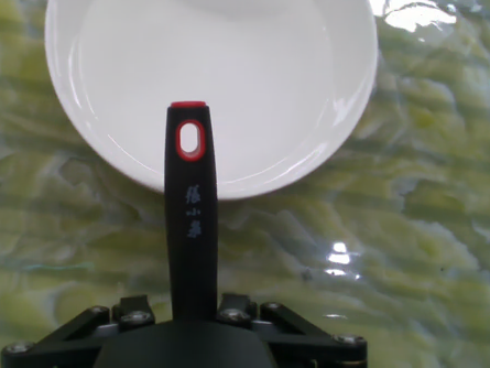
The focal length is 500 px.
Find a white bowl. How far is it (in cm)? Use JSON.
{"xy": [251, 42], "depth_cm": 33.8}
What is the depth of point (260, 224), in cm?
34.4
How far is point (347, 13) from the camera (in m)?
0.30
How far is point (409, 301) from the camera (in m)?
0.34
